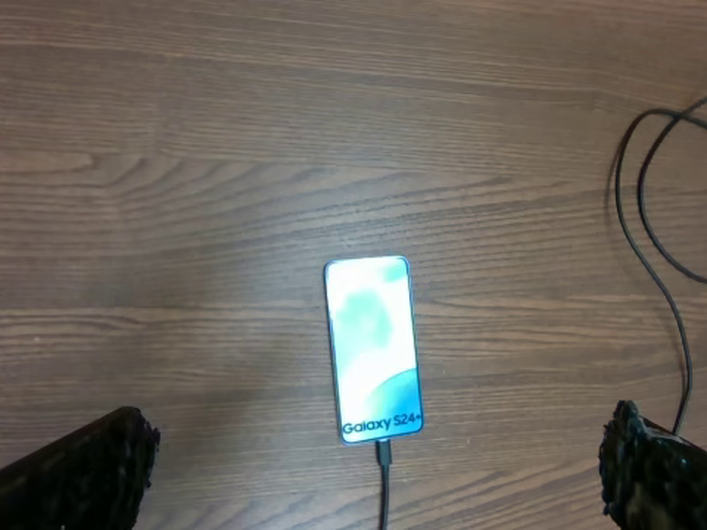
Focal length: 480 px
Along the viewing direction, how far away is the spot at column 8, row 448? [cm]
37 cm
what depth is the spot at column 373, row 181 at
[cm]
44 cm
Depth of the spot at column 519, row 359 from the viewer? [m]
0.46 m
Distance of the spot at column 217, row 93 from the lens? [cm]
42 cm
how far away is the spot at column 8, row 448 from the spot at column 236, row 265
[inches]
8 in
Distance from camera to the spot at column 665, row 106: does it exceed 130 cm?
Nope
